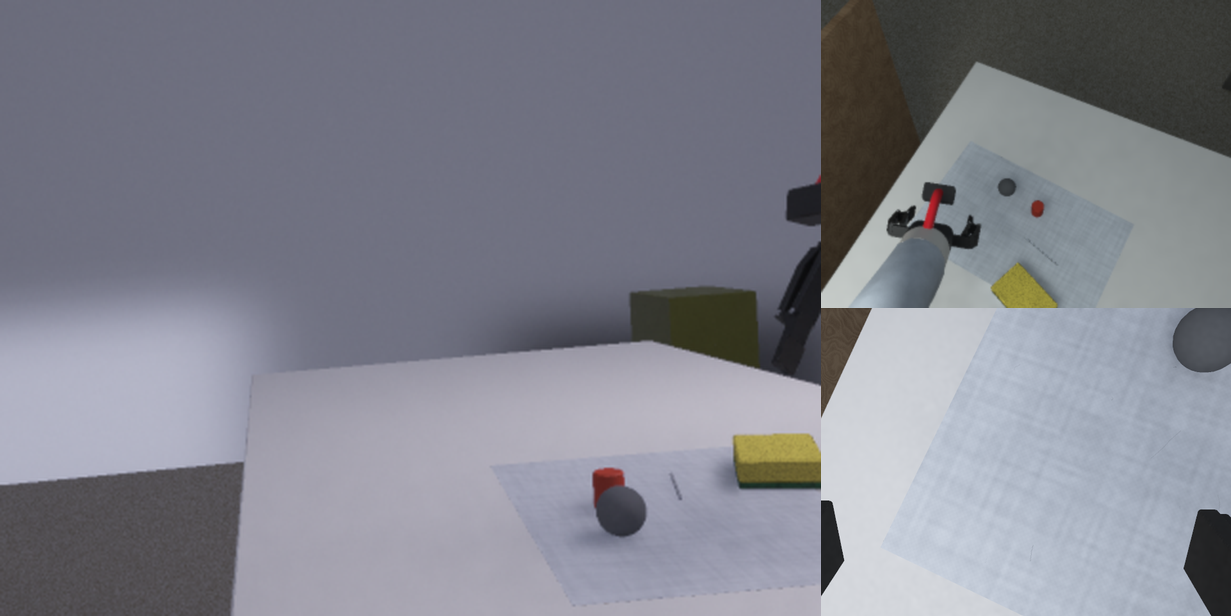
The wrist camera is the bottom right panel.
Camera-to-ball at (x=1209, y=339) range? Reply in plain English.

Somewhere near 0.203 m.

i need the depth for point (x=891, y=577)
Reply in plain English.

It's 0.220 m away.

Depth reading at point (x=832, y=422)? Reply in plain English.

0.248 m, roughly.

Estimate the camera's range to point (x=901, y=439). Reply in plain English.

It's about 0.241 m away.

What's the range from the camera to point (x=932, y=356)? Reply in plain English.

That's 0.254 m.

